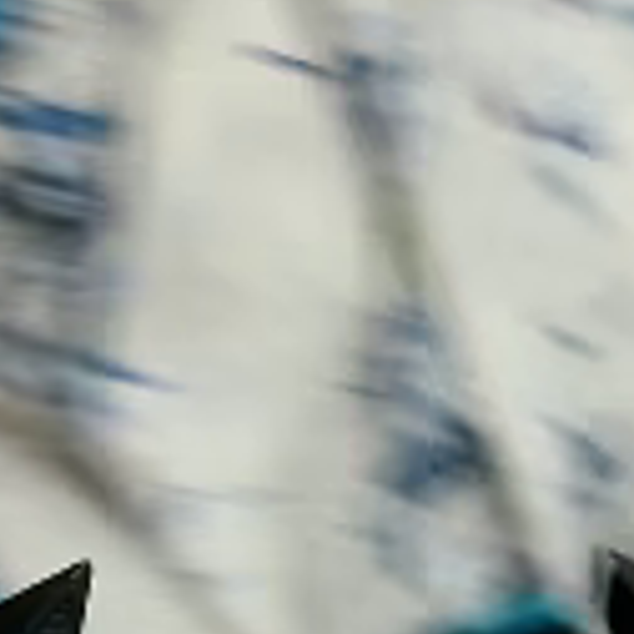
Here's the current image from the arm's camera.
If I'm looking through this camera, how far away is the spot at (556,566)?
35.2 cm

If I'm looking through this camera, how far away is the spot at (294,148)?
31.8 cm

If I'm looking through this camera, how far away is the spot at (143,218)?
30.8 cm

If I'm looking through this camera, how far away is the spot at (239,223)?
31.5 cm

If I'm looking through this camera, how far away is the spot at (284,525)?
32.3 cm

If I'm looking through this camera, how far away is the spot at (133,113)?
30.5 cm

